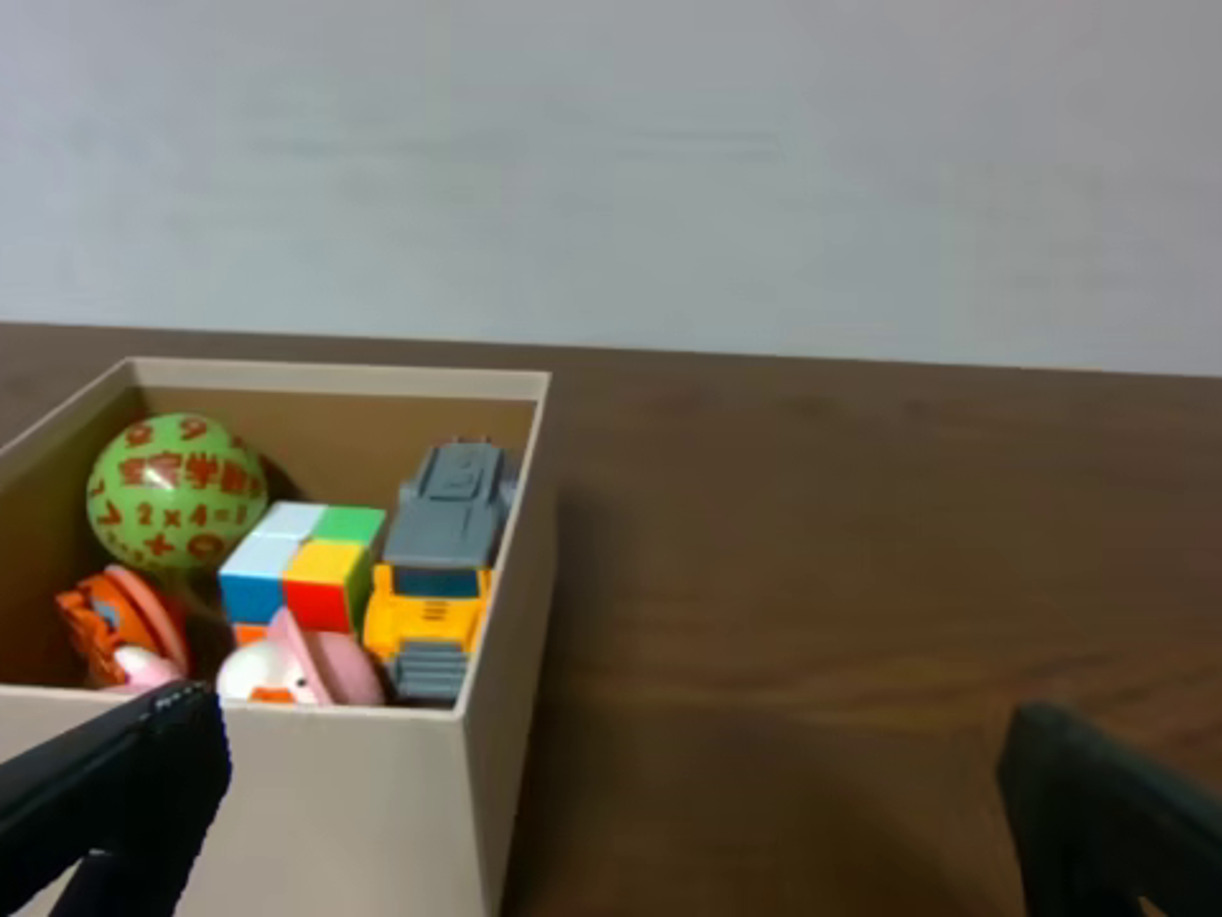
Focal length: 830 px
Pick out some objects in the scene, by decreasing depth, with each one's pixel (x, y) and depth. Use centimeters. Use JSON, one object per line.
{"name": "colorful puzzle cube", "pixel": [314, 561], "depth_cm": 30.6}
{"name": "green ball", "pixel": [179, 490], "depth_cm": 30.5}
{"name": "yellow gray toy truck", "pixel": [428, 604], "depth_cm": 29.7}
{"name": "orange toy", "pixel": [110, 610], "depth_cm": 28.7}
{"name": "pink white plush toy", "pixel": [291, 663], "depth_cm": 26.0}

